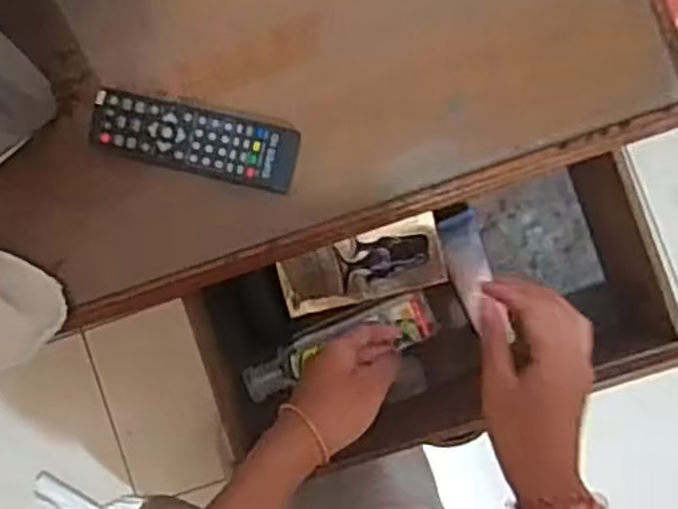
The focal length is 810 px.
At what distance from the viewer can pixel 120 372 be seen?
1.291 meters

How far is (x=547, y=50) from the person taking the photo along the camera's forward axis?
644 mm

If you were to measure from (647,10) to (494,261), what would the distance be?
0.800 ft

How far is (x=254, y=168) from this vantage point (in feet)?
1.858

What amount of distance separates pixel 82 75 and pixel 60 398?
2.675ft

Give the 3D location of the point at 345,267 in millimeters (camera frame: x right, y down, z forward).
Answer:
(2, 11, 693)

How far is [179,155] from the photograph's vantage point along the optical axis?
1.851ft

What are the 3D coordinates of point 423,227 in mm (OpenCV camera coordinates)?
(67, -22, 696)

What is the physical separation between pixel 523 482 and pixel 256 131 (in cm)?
28.6

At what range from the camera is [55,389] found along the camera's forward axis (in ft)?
4.141

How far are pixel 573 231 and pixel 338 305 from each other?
22.1 cm

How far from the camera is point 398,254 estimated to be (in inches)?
27.45

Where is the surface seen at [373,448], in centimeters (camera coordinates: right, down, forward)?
(2.3, 15.0, 64.1)

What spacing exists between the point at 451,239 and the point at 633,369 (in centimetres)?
17.3

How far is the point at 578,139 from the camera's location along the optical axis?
1.970 ft

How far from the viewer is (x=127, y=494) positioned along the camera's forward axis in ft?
4.221

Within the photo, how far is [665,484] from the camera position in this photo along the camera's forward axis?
134.0 cm
